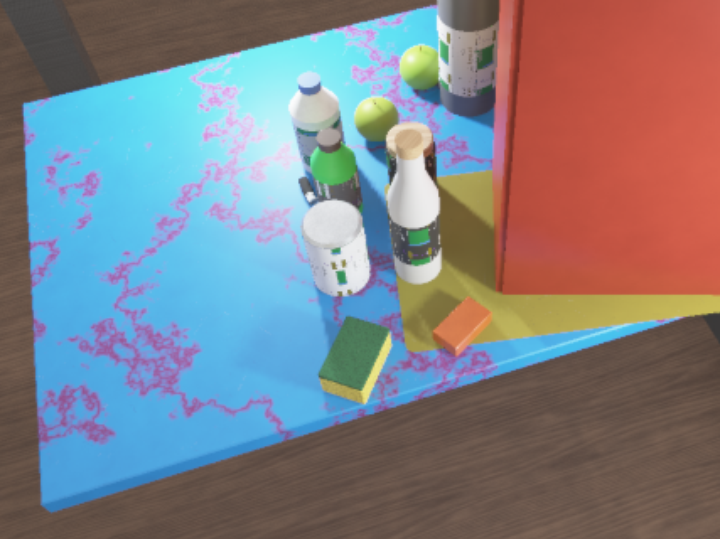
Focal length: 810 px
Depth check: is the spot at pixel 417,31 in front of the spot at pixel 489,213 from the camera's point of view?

no

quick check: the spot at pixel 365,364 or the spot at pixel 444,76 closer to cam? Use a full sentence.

Between the spot at pixel 365,364 and the spot at pixel 444,76, the one more in the foreground is the spot at pixel 365,364.

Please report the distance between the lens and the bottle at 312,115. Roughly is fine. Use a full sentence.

The distance from the camera to the bottle at 312,115 is 1070 millimetres.

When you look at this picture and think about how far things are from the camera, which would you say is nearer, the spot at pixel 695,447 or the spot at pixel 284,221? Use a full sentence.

Of the spot at pixel 695,447 and the spot at pixel 284,221, the shallower in depth is the spot at pixel 284,221.

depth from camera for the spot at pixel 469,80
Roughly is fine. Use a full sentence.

The distance between the lens and the spot at pixel 469,80 is 1138 millimetres.

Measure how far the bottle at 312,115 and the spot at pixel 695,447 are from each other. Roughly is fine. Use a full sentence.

The actual distance between the bottle at 312,115 and the spot at pixel 695,447 is close to 1077 millimetres.

